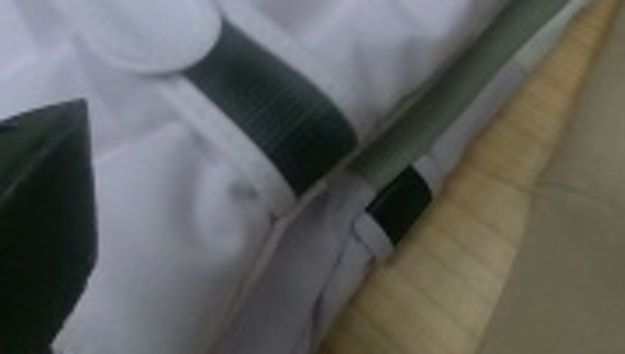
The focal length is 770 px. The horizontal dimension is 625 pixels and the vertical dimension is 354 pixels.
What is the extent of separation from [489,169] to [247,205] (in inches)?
3.36

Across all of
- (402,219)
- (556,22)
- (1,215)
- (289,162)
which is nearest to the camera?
(1,215)

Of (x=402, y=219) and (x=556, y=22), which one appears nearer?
(x=402, y=219)

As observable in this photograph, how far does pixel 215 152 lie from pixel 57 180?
5.4 centimetres

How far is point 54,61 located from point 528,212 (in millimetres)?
117

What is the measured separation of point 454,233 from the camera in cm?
19.3

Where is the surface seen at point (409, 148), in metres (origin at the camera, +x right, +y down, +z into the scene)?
(0.022, -0.007, 0.179)

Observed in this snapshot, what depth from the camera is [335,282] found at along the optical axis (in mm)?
168

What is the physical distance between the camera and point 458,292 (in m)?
0.19

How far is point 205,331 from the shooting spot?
0.14m

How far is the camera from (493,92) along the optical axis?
0.626 feet

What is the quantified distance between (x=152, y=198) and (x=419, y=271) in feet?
0.26

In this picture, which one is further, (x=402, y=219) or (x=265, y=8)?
(x=402, y=219)

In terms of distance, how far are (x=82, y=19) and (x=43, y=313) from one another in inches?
3.10

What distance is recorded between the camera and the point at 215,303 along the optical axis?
0.14 meters

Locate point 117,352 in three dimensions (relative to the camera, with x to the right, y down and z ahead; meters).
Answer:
(-0.033, 0.030, 0.133)

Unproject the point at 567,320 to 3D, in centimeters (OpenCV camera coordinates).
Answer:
(5.7, 3.2, 17.5)

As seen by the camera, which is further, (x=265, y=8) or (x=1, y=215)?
(x=265, y=8)

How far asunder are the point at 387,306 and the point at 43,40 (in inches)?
3.91

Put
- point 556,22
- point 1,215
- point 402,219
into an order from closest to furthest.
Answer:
1. point 1,215
2. point 402,219
3. point 556,22

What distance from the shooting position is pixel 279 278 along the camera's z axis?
16.0 centimetres

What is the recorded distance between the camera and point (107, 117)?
145 mm

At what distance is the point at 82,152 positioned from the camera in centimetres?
9.1
